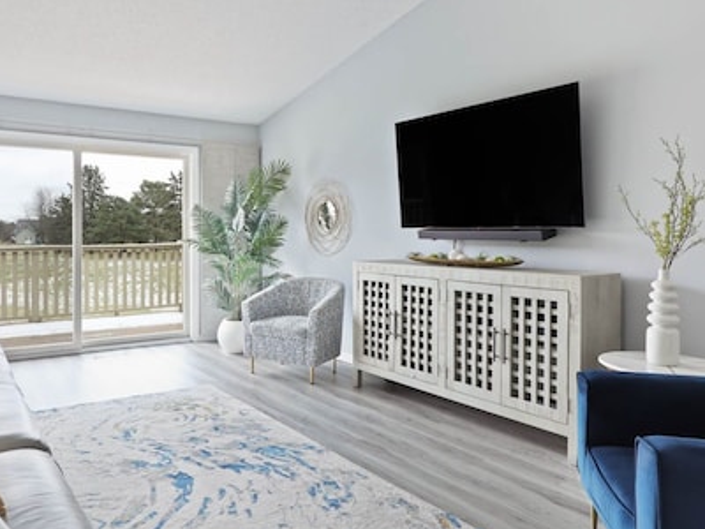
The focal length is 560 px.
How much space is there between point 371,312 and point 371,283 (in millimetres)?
210

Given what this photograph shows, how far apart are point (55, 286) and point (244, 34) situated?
2863 mm

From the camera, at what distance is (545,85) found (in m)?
3.45

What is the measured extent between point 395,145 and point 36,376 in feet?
10.6

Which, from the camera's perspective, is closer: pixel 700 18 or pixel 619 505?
pixel 619 505

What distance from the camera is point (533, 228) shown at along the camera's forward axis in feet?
11.2

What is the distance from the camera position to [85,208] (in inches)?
193

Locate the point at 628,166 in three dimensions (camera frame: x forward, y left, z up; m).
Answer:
(3.14, -1.40, 0.52)

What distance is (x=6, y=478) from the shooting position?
1.47 metres

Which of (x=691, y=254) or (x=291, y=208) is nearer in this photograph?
(x=691, y=254)

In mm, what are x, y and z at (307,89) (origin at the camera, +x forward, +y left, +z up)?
(5086, 424, 1613)

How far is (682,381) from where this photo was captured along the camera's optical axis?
205 centimetres

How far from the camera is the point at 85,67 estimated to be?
400 cm

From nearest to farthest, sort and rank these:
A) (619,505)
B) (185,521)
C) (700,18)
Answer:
(619,505) < (185,521) < (700,18)

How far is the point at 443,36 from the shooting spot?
12.9ft

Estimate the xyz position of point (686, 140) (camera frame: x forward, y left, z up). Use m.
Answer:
(2.93, -1.57, 0.60)

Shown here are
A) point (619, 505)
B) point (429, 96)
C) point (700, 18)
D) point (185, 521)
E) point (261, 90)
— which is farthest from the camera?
point (261, 90)

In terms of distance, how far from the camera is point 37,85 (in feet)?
13.6

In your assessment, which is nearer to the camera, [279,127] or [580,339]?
[580,339]

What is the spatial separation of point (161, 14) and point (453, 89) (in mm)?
2051

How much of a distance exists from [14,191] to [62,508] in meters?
4.09

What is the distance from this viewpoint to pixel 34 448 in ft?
5.72

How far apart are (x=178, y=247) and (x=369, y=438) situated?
11.0 ft
